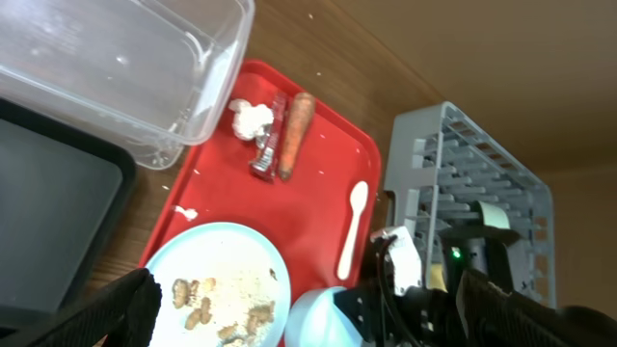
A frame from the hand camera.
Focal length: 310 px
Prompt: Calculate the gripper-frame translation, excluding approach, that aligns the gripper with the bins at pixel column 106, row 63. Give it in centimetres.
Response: 22cm to the left and 3cm up.

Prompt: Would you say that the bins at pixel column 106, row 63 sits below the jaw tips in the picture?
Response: No.

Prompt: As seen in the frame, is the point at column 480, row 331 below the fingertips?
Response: Yes.

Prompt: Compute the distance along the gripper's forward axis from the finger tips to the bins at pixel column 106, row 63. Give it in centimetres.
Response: 28cm.

